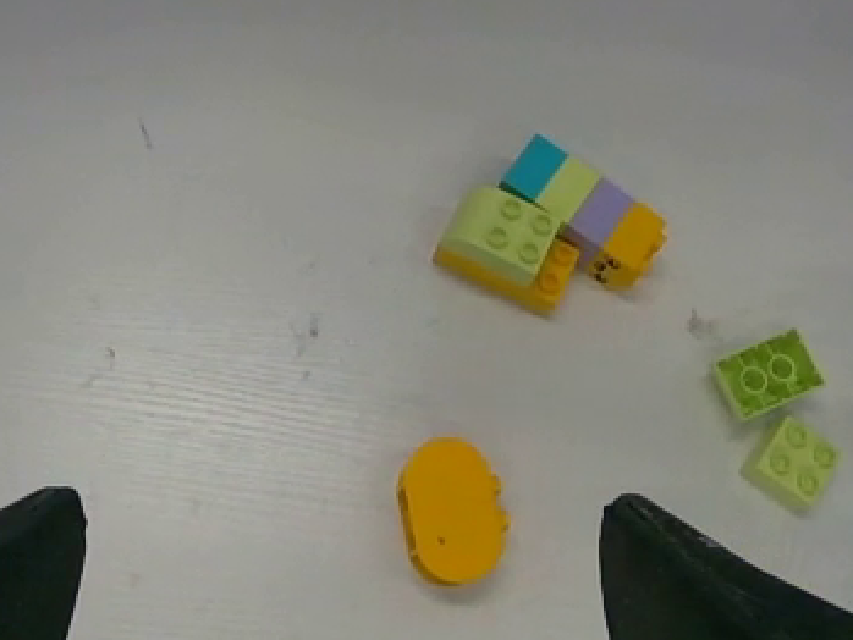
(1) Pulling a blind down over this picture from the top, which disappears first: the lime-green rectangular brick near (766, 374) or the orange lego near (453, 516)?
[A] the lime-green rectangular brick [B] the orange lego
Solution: [A] the lime-green rectangular brick
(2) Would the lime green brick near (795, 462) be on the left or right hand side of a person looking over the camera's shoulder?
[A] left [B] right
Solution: [B] right
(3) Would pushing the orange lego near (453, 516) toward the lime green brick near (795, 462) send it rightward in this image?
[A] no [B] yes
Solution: [B] yes
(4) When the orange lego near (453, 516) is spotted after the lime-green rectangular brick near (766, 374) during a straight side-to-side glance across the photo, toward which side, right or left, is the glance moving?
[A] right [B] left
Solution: [B] left
